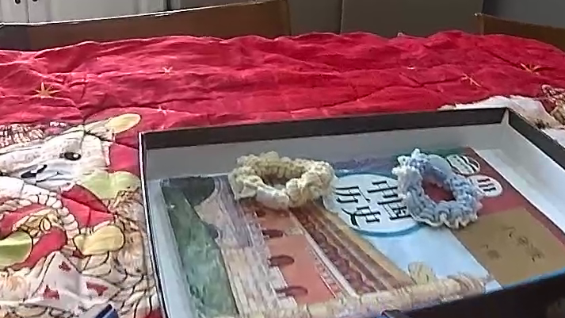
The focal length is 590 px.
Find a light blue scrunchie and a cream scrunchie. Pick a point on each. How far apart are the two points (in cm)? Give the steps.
Light blue scrunchie: pixel (416, 169), depth ≈ 39.8 cm
Cream scrunchie: pixel (306, 180), depth ≈ 38.3 cm
Offset in the image plane ≈ 7.9 cm
Depth offset = 39.8 - 38.3 = 1.5 cm
Straight-line distance = √(offset in the image plane² + depth offset²) = √(7.9² + 1.5²) = 8.0 cm
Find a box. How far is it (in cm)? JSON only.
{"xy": [547, 201], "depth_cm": 41.0}
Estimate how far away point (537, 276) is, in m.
0.34
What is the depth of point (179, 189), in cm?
41.0
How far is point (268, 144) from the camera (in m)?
0.44
